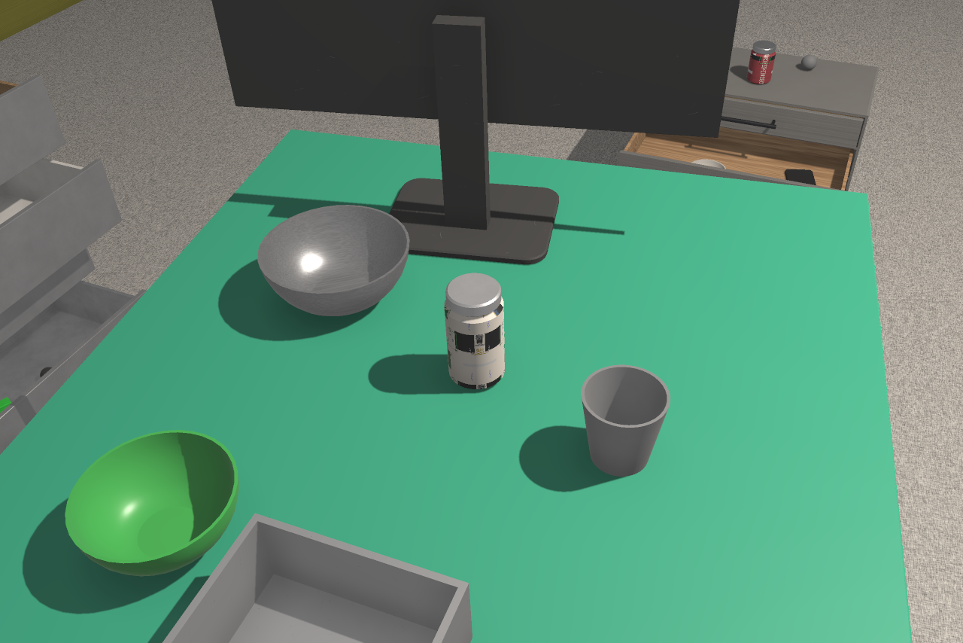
Question: What is the depth value of the jar seen at <475, 330> (centimeters)?
Answer: 88.0

Question: Now find how far the jar seen at <475, 330> is from the spot at <332, 220>. (Unit: centimeters)
Answer: 31.2

Question: Going by depth from the camera, is the cup seen at <627, 406> the nearer one relative to the spot at <273, 201>?
Answer: Yes

Question: What's the depth to the monitor seen at <482, 83> (centimeters)?
Answer: 102.0

Question: Compared with the bowl seen at <335, 258>, is the spot at <313, 589> farther from the camera?
Answer: No

Question: Report the point-to-point distance between the cup seen at <627, 406> and the bowl seen at <335, 258>. (Unit: centimeters)
Answer: 43.4

Question: Tell me which of the spot at <332, 220> and the spot at <193, 467> is more distant from the lens.
Answer: spot at <332, 220>

Question: is the spot at <93, 430> behind the spot at <497, 211> depth-wise
Answer: No

